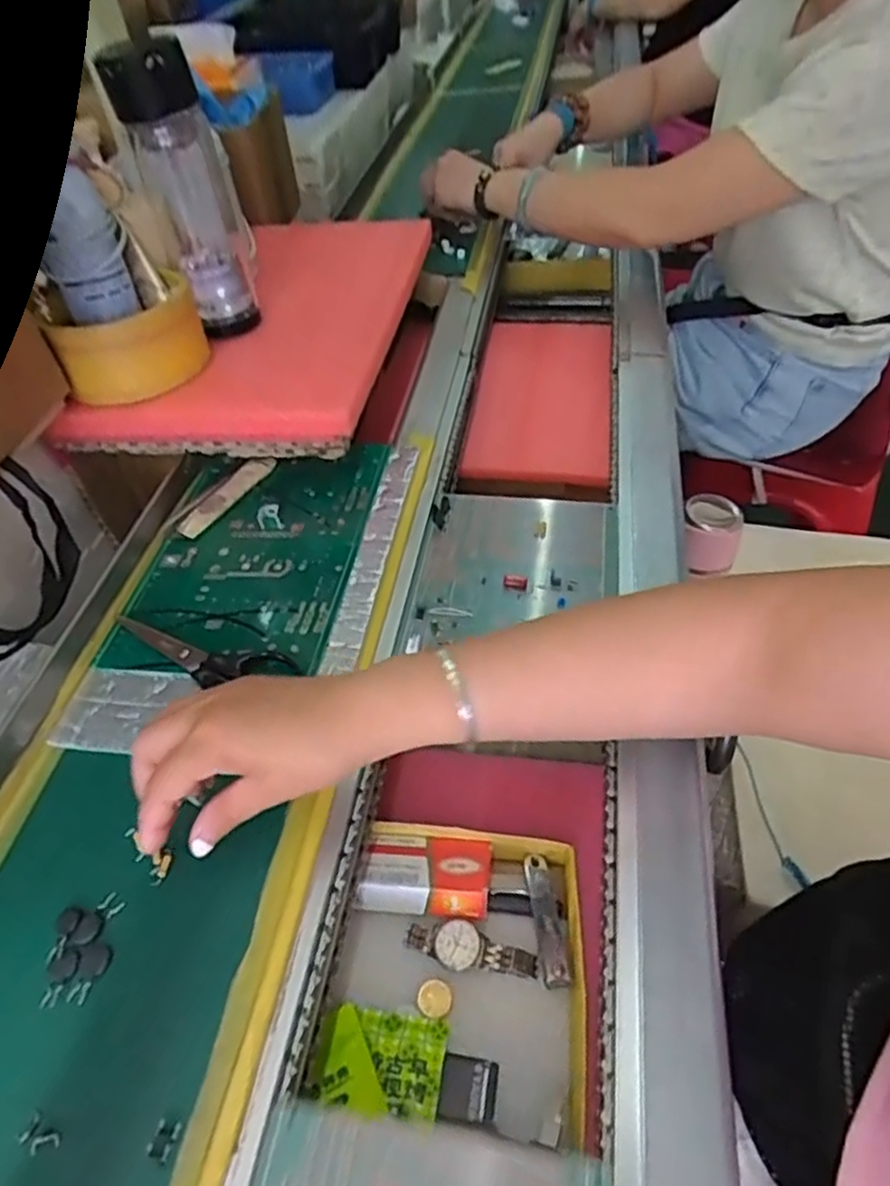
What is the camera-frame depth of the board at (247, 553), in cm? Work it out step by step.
Edge pixels: (97, 664), (387, 449)
Real size parallel to the image plane ~ 27.1 cm
Apparent size = sqrt((387 - 97)**2 + (664 - 449)**2) = 361 px
Focal length ~ 720 px
Distance = focal length * real size / apparent size = 720 * 27.1 / 361 = 54.0 cm
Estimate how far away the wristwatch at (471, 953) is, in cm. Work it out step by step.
Edge pixels: (405, 943), (536, 955)
Real size parallel to the image plane ~ 7.7 cm
Apparent size = sqrt((536 - 405)**2 + (955 - 943)**2) = 132 px
Distance = focal length * real size / apparent size = 720 * 7.7 / 132 = 42.0 cm
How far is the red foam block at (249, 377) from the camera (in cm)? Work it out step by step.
Edge pixels: (51, 443), (429, 223)
Real size parallel to the image plane ~ 41.5 cm
Apparent size = sqrt((429 - 51)**2 + (443 - 223)**2) = 437 px
Distance = focal length * real size / apparent size = 720 * 41.5 / 437 = 68.4 cm
